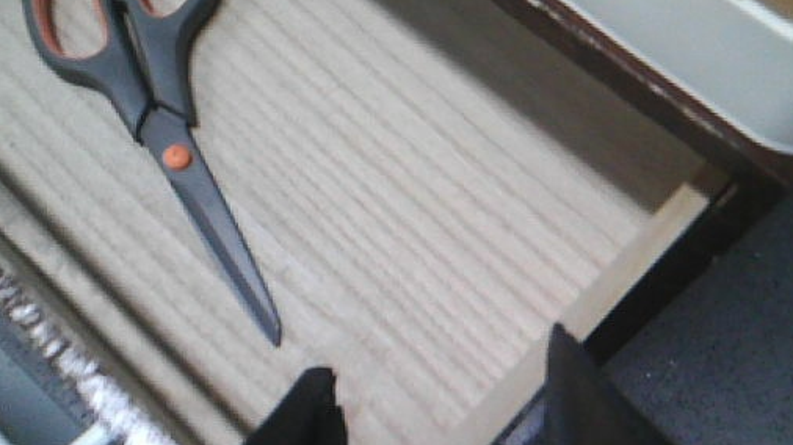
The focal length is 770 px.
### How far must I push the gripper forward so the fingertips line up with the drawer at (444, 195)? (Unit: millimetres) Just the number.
177

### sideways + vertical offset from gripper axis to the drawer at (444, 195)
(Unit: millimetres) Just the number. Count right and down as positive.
(-1, 27)

